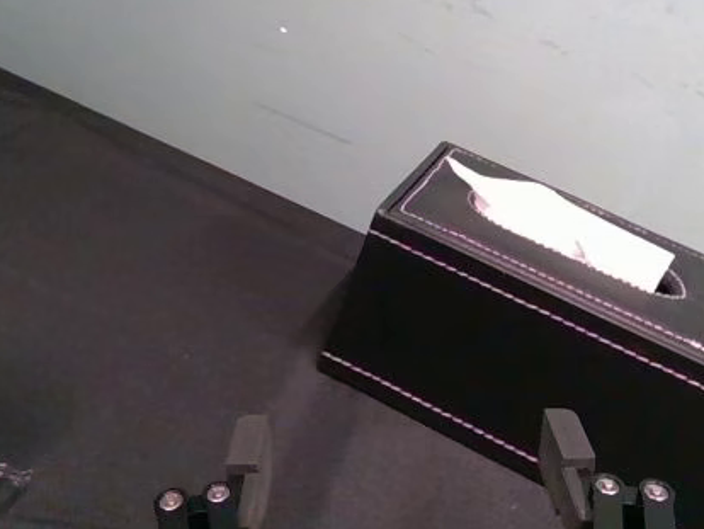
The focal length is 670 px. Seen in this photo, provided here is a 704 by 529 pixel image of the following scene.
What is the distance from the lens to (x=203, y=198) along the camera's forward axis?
44.9 cm

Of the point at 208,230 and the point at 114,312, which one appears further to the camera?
the point at 208,230

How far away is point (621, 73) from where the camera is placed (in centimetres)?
61.0

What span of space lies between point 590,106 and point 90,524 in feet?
1.840

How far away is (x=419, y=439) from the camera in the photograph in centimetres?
32.6

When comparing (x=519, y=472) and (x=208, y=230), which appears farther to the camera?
(x=208, y=230)

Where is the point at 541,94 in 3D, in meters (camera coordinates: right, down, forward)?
(0.185, -0.167, 0.642)

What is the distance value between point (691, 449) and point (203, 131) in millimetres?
642

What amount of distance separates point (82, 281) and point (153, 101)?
0.508 meters

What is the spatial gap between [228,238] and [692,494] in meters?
0.283

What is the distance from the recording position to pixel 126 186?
1.418ft

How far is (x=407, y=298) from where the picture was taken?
30.9cm

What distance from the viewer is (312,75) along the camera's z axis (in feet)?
2.346

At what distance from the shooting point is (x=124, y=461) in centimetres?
26.7

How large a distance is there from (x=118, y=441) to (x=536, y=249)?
200 mm

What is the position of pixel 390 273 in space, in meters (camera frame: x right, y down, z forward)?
(0.017, 0.003, 0.306)

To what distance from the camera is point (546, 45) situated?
2.037 feet

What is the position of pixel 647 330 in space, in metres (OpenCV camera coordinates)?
(0.124, 0.028, 0.281)

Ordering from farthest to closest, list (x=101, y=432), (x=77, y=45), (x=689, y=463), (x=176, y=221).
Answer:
(x=77, y=45) > (x=176, y=221) > (x=689, y=463) > (x=101, y=432)

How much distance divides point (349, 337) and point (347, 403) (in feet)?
0.106

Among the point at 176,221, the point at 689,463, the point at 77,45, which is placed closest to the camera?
the point at 689,463

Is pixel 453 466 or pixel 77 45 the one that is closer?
pixel 453 466

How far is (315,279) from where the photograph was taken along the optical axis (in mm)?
409
